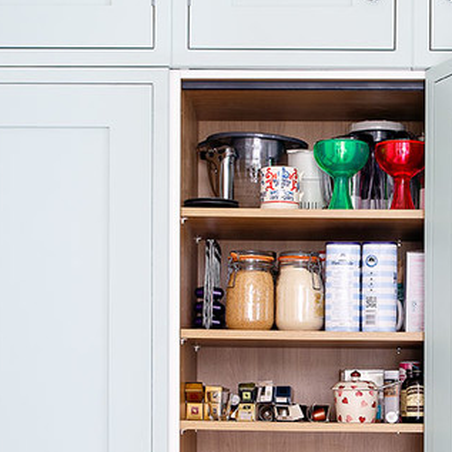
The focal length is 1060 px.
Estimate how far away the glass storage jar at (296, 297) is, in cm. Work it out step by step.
Edge pixels: (299, 253), (299, 331)
True size ≈ 15.5 cm
Size in pixels = 331 - 253 = 78 px
Distance from the camera = focal length · true size / size in pixels = 1060 · 15.5 / 78 = 210.6 cm
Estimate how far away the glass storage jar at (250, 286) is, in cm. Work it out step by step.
Edge pixels: (250, 251), (249, 330)
True size ≈ 15.7 cm
Size in pixels = √((250 - 249)² + (330 - 251)²) = 79 px
Distance from the camera = focal length · true size / size in pixels = 1060 · 15.7 / 79 = 210.7 cm
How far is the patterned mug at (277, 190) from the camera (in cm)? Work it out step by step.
Edge pixels: (279, 165), (279, 209)
True size ≈ 8.4 cm
Size in pixels = 209 - 165 = 44 px
Distance from the camera = focal length · true size / size in pixels = 1060 · 8.4 / 44 = 202.4 cm
